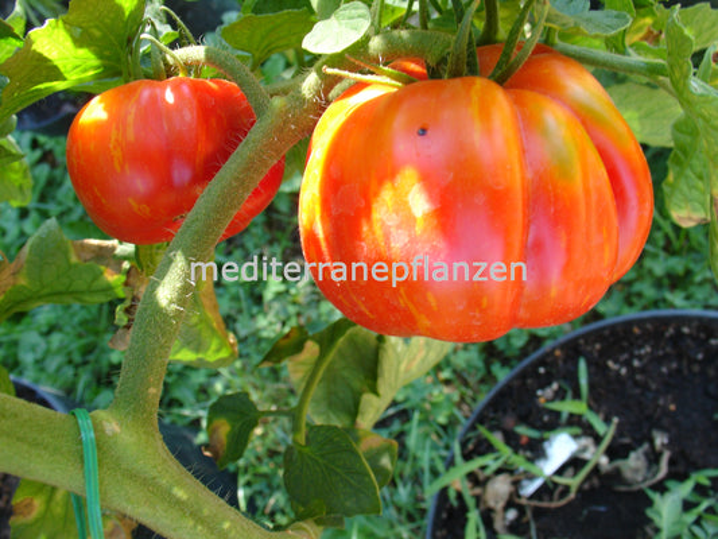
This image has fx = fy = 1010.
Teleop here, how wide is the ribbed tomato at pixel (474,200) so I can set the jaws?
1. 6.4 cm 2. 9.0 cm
2
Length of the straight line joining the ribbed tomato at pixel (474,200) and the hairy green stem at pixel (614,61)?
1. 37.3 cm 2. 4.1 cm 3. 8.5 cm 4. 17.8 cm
3
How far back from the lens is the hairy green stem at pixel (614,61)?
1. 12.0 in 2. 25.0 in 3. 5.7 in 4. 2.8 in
1
